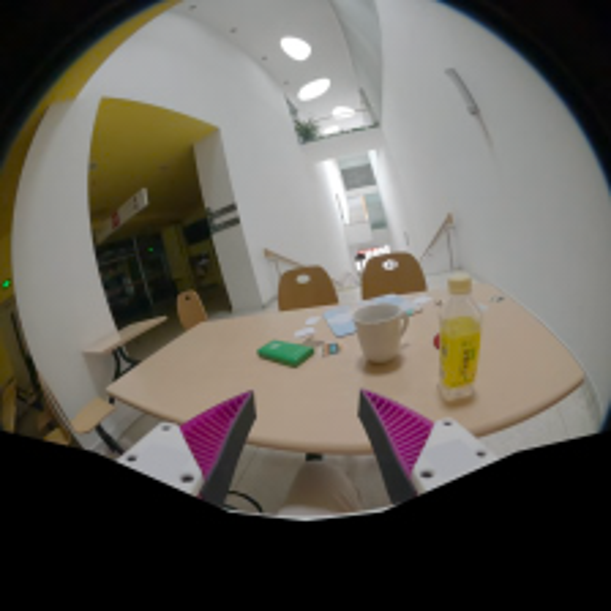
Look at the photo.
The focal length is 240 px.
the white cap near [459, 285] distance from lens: 242 mm
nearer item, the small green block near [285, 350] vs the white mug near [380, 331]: the white mug
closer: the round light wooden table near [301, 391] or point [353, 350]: the round light wooden table near [301, 391]
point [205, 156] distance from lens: 3252 mm
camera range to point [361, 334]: 405 mm
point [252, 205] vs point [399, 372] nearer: point [399, 372]
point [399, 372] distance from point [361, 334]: 96 mm
